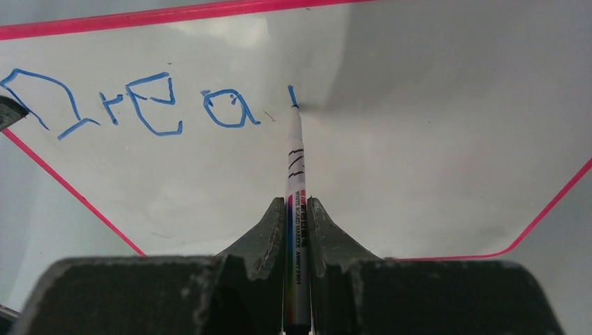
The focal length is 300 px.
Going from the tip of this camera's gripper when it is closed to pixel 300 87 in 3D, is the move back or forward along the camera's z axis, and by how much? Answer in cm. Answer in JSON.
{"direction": "forward", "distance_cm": 2.7}

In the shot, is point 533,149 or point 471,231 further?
point 471,231

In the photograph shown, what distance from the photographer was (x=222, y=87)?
6.96 inches

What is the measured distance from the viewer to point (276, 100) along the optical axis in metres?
0.18

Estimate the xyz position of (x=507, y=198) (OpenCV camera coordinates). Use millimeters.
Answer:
(181, 26, 258)

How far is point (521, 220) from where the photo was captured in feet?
0.94

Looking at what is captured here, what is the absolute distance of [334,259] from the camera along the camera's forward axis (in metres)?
0.07

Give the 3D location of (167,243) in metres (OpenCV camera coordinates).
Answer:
(-0.142, 0.082, 0.325)

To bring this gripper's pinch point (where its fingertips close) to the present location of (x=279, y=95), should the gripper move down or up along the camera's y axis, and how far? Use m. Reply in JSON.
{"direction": "up", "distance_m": 0.061}

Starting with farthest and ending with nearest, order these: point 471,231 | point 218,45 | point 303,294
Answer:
point 471,231 → point 218,45 → point 303,294

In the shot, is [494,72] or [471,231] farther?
[471,231]

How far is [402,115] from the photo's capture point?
0.19m

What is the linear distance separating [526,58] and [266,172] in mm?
177

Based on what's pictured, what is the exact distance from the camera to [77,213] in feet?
1.33

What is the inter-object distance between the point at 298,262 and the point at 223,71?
116 millimetres

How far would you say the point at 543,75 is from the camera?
16.9cm

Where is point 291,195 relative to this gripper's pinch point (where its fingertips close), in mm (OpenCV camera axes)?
(-3, -4, -6)

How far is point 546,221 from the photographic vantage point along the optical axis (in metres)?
0.36

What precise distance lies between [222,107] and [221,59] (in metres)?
0.03

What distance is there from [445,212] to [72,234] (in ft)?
1.53

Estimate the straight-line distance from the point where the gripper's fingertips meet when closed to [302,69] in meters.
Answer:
0.07

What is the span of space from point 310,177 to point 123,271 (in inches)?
8.23

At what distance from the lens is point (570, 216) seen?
362 mm

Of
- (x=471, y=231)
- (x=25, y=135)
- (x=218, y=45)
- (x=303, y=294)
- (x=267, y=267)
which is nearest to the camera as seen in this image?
(x=267, y=267)

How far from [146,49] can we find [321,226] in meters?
0.13

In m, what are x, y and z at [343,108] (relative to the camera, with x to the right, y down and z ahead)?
(0.028, -0.038, 0.188)

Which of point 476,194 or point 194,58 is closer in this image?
point 194,58
